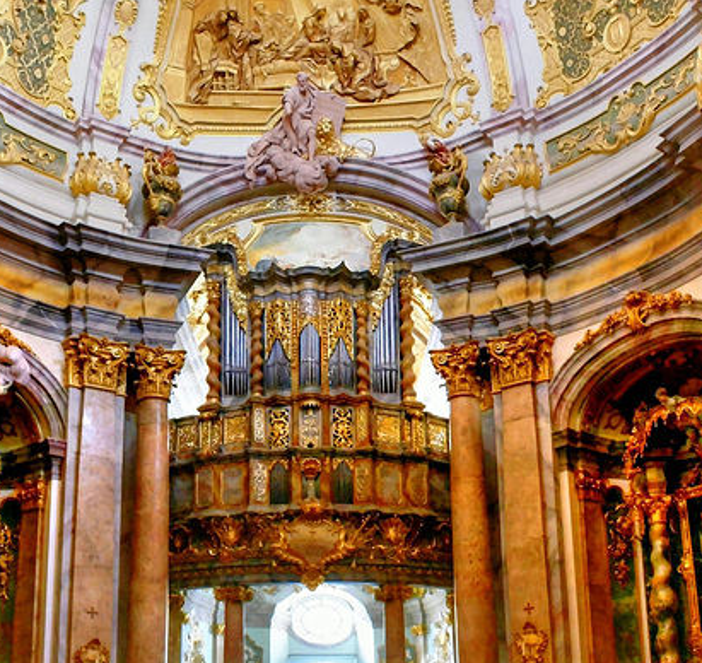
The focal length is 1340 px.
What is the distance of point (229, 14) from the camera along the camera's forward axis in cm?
2022

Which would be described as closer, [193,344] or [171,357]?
[171,357]

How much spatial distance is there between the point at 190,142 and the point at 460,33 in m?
4.31

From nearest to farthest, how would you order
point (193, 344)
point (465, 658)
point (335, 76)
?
point (465, 658) → point (335, 76) → point (193, 344)

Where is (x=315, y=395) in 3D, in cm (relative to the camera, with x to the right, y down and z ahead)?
(-52, 93, 1948)

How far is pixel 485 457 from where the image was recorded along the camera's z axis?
17732 millimetres

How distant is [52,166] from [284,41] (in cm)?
432

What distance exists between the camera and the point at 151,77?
19644 mm

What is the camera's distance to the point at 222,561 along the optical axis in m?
18.8

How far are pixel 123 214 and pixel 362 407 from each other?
4440 mm

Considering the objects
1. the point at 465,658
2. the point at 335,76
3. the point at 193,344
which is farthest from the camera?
the point at 193,344

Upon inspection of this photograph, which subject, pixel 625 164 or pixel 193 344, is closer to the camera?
pixel 625 164

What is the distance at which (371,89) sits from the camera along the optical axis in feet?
66.0

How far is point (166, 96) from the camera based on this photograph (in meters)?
19.8

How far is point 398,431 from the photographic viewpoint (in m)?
19.6

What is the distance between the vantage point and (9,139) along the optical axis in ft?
58.4

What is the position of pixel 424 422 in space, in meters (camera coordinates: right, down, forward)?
(1.08, 1.35, 19.81)

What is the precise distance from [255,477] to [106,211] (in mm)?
4294

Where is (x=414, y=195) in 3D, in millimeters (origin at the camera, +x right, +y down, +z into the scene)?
(915, -1968, 19359)

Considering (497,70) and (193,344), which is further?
(193,344)

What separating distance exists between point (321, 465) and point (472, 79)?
19.7ft

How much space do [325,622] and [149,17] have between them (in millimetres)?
15471

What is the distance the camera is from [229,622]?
66.8 ft
